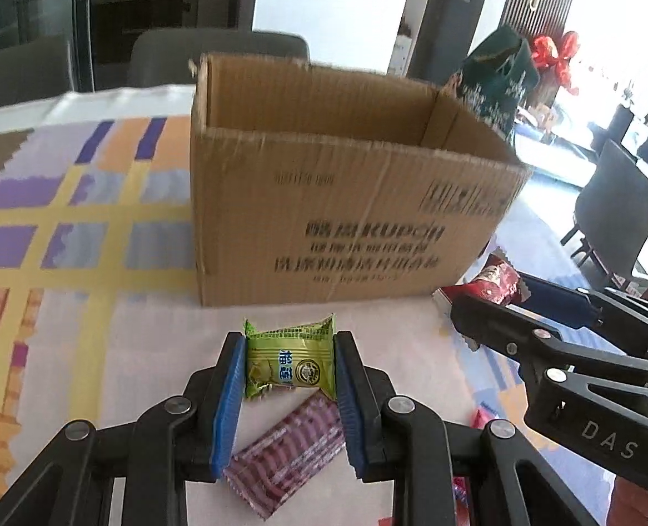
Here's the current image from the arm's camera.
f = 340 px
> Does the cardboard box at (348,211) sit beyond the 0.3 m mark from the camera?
no
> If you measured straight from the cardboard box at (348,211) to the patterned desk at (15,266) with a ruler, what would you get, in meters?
0.306 m
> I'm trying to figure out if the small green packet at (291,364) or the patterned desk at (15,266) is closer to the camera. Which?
the small green packet
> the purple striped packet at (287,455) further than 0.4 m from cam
no
